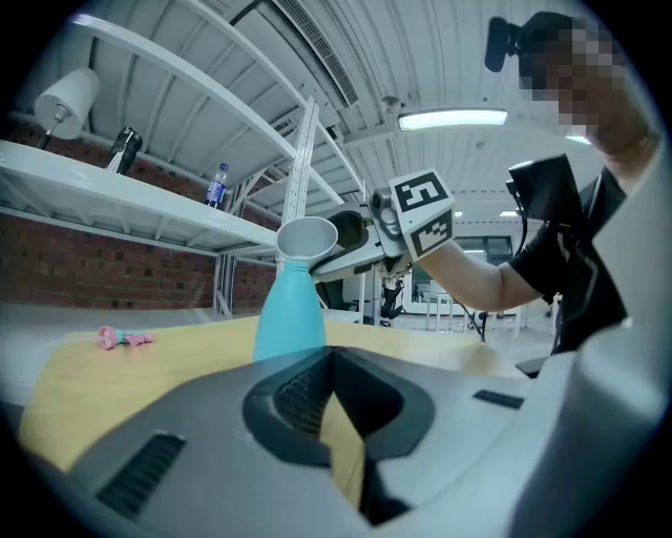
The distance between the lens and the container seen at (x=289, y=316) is 13.9 centimetres.
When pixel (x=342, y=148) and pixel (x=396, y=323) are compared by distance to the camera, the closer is pixel (x=342, y=148).
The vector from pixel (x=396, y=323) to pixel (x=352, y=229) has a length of 343.5 centimetres.
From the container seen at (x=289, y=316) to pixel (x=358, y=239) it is 16.6 centimetres.
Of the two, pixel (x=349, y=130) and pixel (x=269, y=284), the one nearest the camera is pixel (x=269, y=284).
